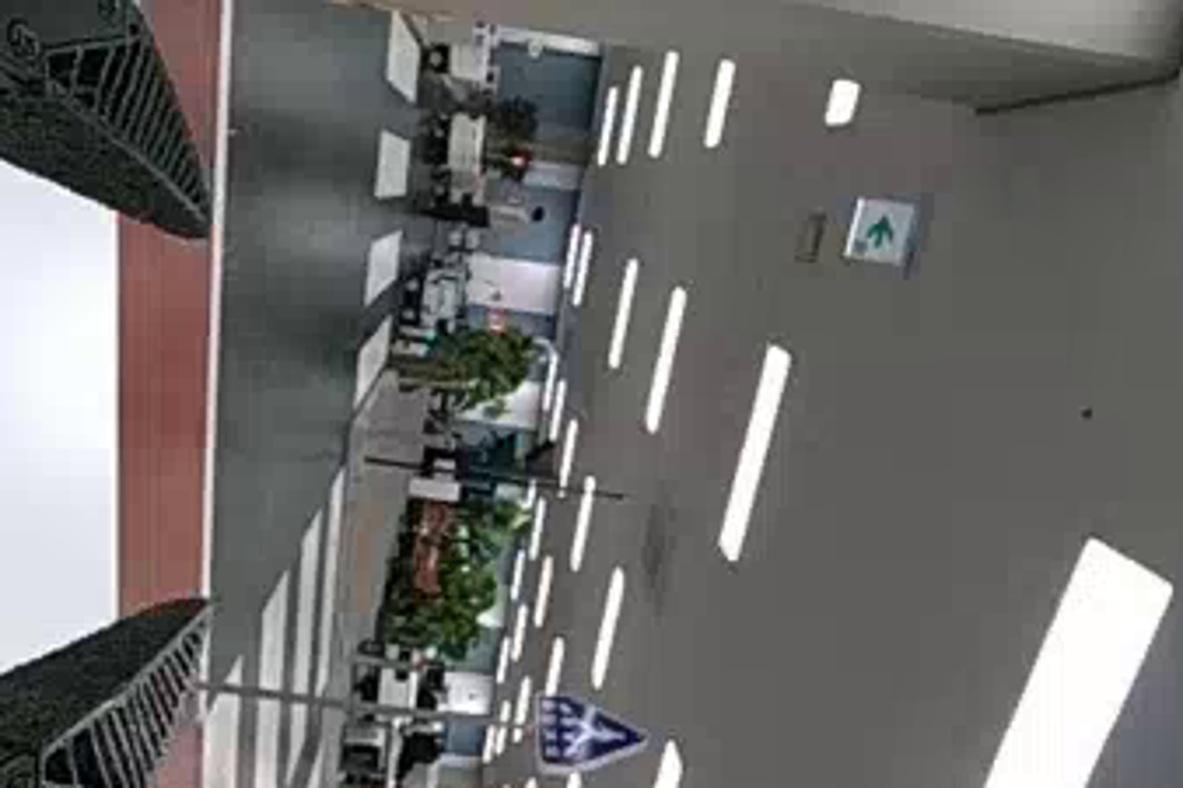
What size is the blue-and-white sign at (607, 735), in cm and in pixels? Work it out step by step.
True span ~ 48.5 cm
Endpoints: (540, 735), (645, 735)
Apparent span = 645 - 540 = 105 px
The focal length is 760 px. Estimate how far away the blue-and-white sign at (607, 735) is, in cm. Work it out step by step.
Depth = focal length * true span / apparent span = 760 * 48.5 / 105 = 351.0 cm
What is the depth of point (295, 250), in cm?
427.4
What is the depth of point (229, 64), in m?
2.905
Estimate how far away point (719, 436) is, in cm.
513.2
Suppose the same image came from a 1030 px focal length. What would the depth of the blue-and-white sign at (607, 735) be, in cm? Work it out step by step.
Depth = focal length * true span / apparent span = 1030 * 48.5 / 105 = 475.8 cm
